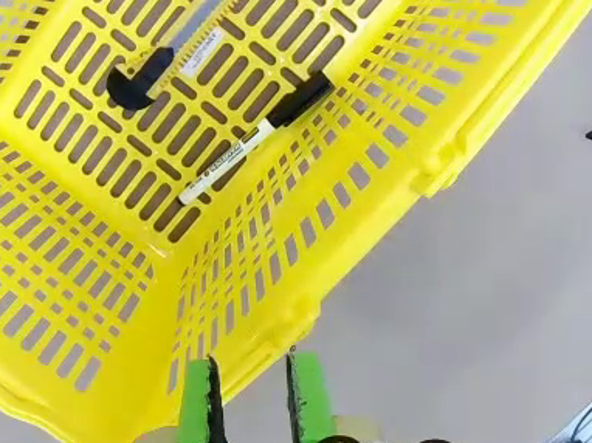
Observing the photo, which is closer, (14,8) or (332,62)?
(14,8)

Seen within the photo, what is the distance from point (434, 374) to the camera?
0.46m

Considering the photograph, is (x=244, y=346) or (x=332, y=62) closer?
(x=244, y=346)

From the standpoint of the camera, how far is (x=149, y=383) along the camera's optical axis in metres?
0.29

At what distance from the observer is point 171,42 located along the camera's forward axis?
364 millimetres

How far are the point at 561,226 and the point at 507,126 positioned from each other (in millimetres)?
98

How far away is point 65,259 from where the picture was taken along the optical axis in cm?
33.5

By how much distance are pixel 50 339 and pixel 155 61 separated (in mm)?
192

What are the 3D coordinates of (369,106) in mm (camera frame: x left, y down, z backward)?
(-40, -61, -295)

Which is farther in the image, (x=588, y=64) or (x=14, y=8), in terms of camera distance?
(x=588, y=64)

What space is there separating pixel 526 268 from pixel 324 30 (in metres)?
0.25

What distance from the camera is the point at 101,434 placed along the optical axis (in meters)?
0.26

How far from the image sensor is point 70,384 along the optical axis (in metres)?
0.27

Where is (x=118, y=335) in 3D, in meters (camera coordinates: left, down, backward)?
(0.106, 0.069, -0.321)

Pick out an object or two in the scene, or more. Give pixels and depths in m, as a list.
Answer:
- white marker (250, 138): 0.380 m
- yellow-and-black utility knife (178, 34): 0.363 m

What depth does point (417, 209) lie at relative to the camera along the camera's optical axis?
417mm

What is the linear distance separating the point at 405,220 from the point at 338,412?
181 millimetres

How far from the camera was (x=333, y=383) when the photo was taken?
1.518ft
